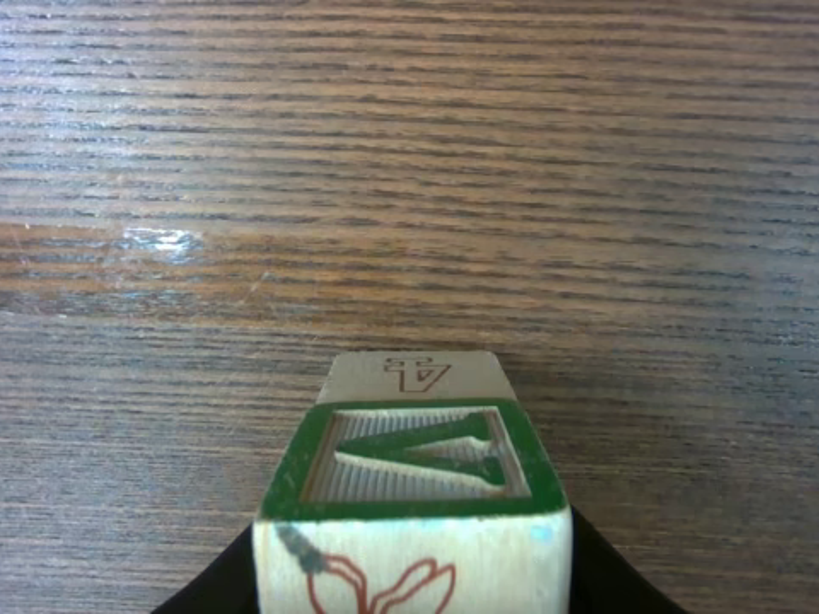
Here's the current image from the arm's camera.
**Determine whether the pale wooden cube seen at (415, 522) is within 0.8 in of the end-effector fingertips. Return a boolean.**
False

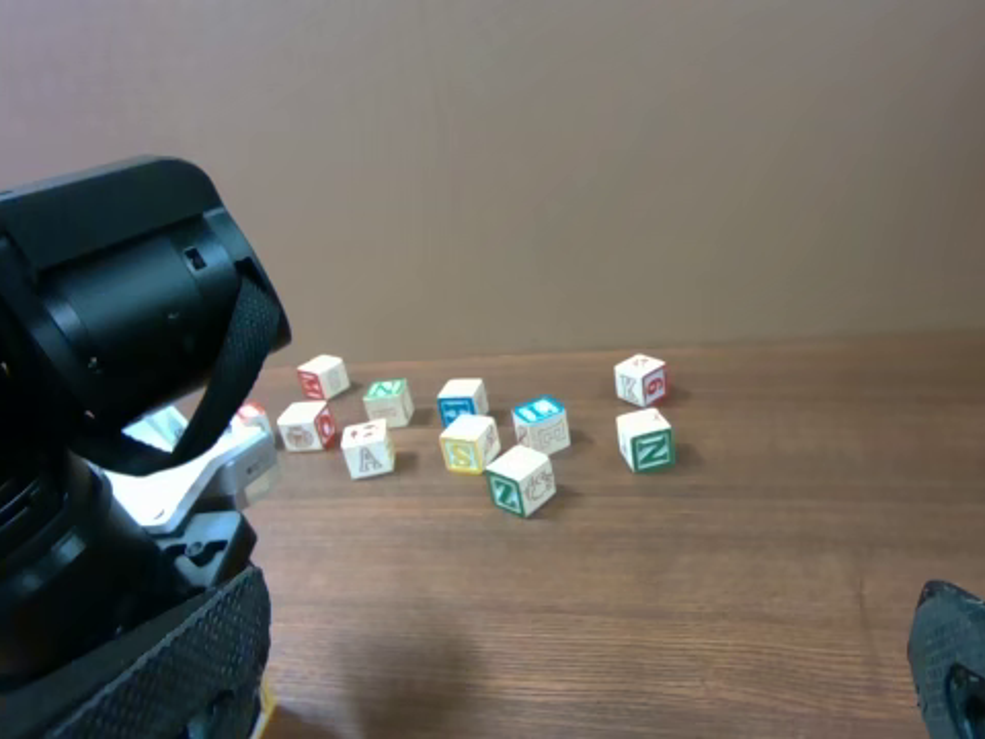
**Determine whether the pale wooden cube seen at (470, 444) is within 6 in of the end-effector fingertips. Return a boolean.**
False

